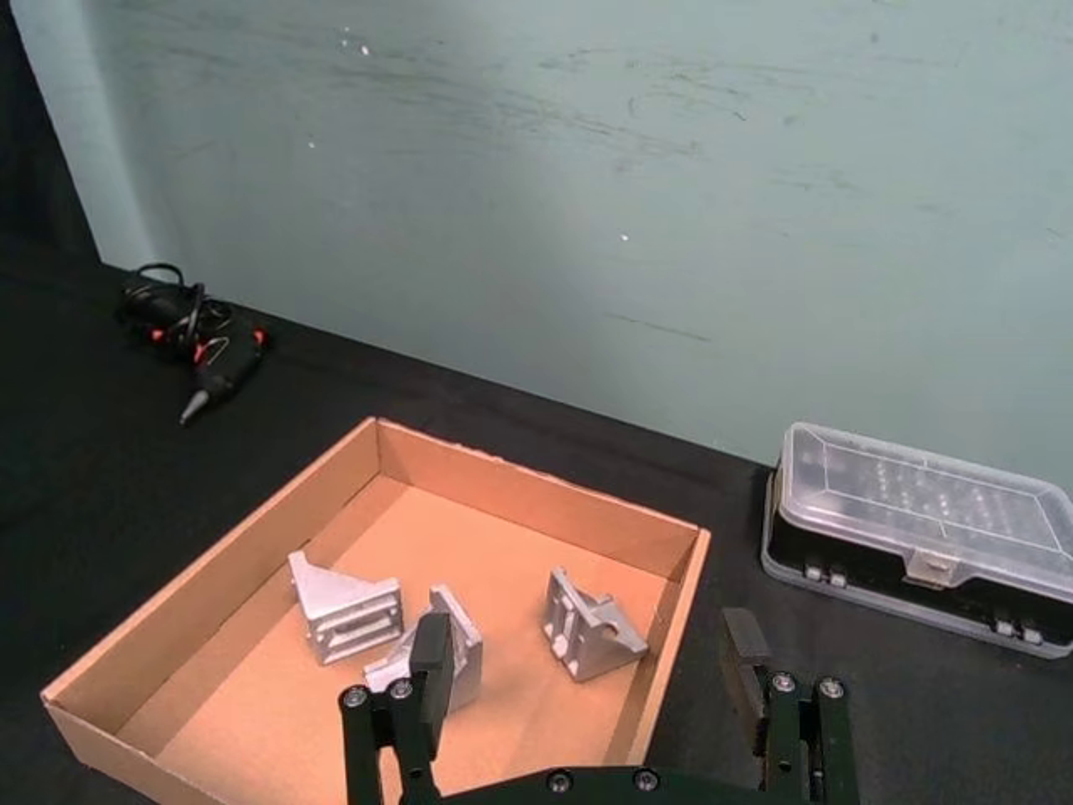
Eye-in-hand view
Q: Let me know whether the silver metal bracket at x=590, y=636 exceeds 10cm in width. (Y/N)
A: N
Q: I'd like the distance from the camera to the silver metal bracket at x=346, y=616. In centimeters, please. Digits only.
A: 27.6
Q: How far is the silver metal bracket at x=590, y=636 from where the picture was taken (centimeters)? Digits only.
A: 27.6
